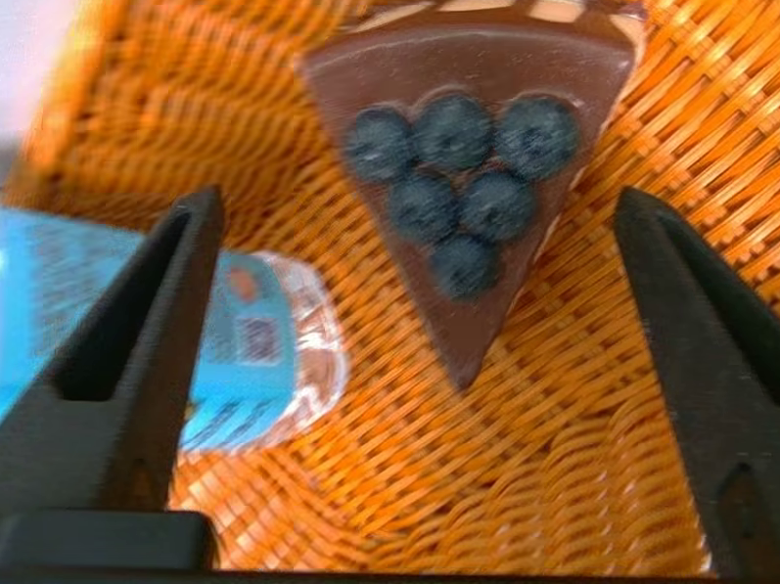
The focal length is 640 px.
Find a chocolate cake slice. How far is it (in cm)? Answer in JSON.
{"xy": [467, 86], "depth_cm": 13.0}
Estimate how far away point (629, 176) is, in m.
0.171
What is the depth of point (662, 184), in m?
0.168
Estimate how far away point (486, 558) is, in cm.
18.4
